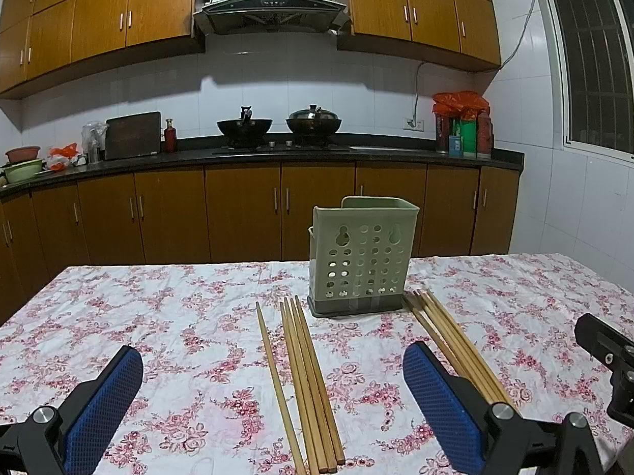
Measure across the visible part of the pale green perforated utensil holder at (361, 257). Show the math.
Actual size ≈ 16.1 cm
Opposite edges: (362, 313), (364, 196)
Apparent size = sqrt((364 - 362)^2 + (313 - 196)^2) = 117 px
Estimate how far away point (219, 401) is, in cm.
27.1
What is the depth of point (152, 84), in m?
1.832
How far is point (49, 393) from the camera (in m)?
0.248
